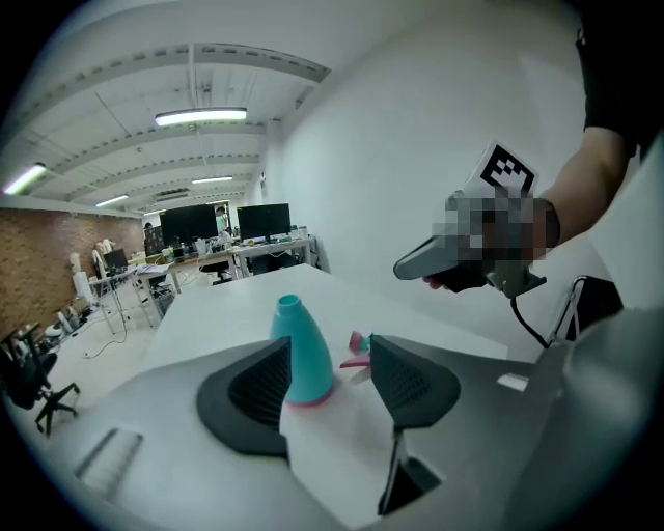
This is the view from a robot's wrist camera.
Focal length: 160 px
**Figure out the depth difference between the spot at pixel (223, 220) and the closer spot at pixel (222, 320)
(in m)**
1.904 m behind.

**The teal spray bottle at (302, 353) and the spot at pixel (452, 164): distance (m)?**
~1.064 m

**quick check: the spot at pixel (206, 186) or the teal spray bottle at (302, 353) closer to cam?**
The teal spray bottle at (302, 353) is closest.

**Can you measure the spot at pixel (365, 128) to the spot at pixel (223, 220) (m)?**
2.428 m or so.

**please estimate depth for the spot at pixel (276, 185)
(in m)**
It's 2.464 m away.

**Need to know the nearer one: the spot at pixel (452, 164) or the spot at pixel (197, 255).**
the spot at pixel (452, 164)

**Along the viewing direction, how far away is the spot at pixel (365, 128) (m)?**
I'd estimate 1.003 m.

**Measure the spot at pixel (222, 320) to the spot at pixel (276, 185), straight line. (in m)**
I'd say 2.676 m.

